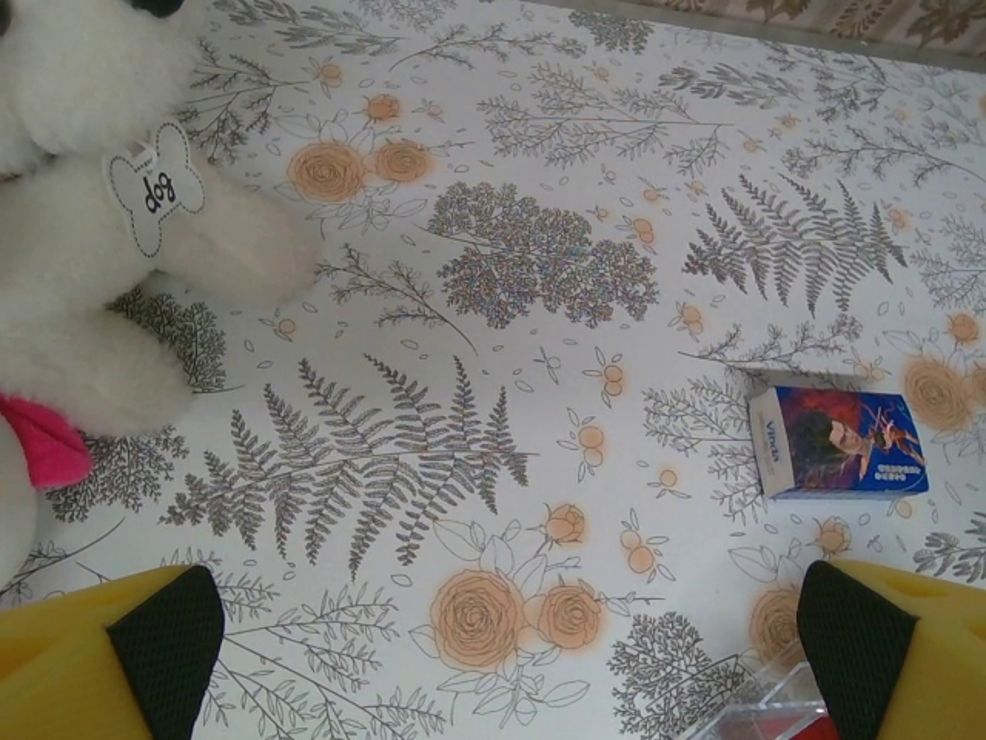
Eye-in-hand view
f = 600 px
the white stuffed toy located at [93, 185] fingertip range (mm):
173
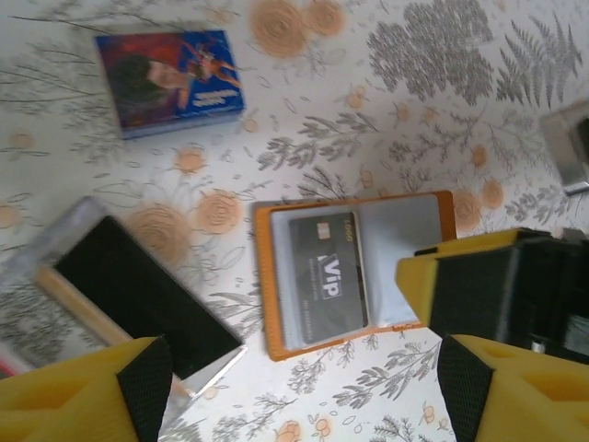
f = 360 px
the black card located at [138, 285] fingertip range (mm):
99
